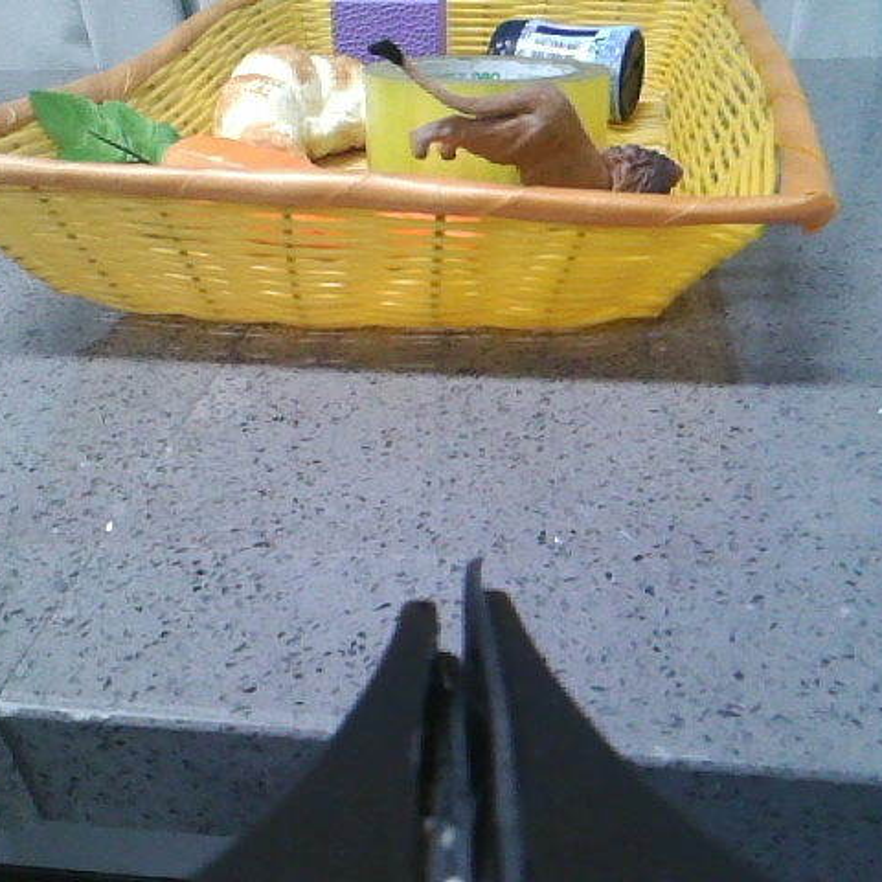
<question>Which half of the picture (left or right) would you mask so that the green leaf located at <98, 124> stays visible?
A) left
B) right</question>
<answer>B</answer>
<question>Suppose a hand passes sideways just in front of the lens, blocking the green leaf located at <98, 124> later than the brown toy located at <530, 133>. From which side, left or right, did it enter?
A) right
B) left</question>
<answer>A</answer>
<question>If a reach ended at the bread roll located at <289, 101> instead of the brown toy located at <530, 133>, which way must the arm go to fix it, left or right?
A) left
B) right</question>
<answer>B</answer>
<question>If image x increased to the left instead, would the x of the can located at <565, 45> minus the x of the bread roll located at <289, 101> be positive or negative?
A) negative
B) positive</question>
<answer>A</answer>
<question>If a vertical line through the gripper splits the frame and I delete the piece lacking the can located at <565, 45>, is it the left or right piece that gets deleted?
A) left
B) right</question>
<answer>A</answer>
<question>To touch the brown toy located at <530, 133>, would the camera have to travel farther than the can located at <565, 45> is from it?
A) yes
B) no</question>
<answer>B</answer>
